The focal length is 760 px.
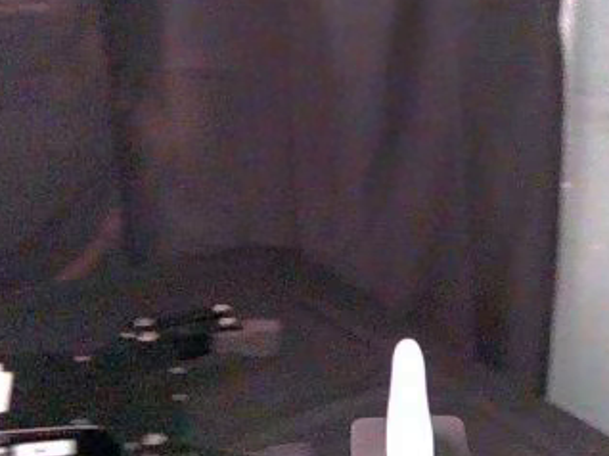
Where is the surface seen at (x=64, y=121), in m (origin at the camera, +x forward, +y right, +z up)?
(0.756, -0.237, 0.106)

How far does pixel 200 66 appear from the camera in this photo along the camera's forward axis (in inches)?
31.09

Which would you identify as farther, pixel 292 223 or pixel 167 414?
pixel 292 223

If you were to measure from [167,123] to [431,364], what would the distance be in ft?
1.246

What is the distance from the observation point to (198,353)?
1.313 ft

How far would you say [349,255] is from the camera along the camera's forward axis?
90.1 centimetres

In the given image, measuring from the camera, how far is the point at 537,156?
0.840 m

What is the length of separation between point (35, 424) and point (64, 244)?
48.9cm

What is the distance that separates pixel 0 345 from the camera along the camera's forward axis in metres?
0.684

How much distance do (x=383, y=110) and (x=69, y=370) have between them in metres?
0.562

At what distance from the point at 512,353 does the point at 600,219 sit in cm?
19.6

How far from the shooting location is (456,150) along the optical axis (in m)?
0.867

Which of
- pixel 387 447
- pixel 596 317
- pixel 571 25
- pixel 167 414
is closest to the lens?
pixel 387 447

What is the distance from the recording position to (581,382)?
917mm

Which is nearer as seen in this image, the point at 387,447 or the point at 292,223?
the point at 387,447

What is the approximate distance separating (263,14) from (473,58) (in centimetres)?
24.0

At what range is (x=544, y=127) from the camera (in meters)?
0.831

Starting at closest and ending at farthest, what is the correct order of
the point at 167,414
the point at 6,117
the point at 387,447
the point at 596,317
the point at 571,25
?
the point at 387,447, the point at 167,414, the point at 6,117, the point at 571,25, the point at 596,317

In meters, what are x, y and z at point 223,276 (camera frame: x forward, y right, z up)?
(0.801, -0.083, -0.049)

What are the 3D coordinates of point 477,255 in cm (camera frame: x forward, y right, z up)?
(90.3, 20.9, -3.3)

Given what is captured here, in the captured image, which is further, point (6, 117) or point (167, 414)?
point (6, 117)

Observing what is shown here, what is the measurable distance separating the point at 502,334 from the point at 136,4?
565 mm

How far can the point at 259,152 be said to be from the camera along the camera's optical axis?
846 mm
